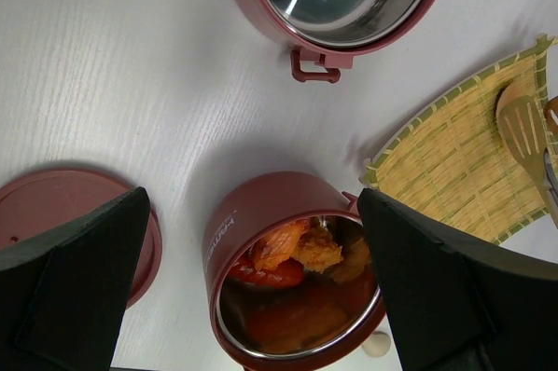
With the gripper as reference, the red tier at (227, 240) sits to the left.
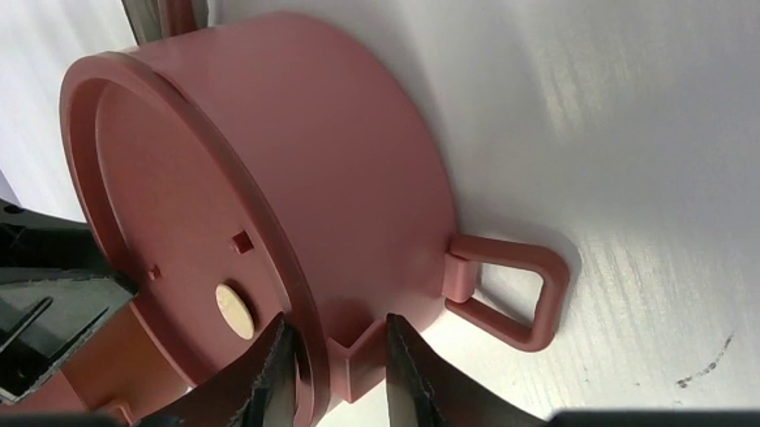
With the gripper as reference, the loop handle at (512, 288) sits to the right.
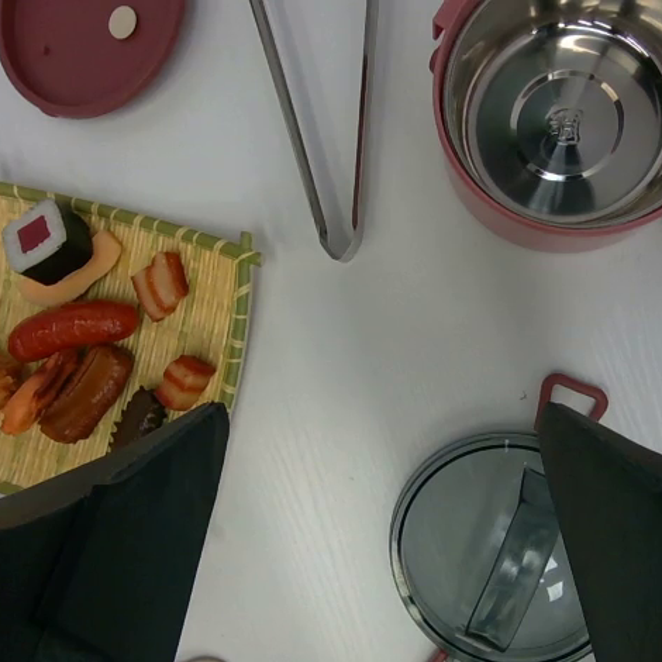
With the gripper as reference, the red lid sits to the left.
